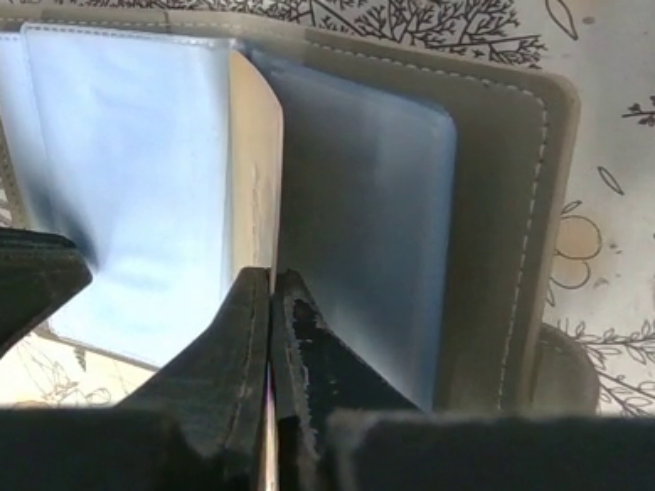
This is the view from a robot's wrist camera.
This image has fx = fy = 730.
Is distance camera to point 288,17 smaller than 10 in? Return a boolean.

True

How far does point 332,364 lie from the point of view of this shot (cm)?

9.4 cm.

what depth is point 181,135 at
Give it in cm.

16.9 cm.

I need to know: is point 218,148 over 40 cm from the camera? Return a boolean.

False

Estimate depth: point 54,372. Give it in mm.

235 mm.

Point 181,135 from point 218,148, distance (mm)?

10 mm.

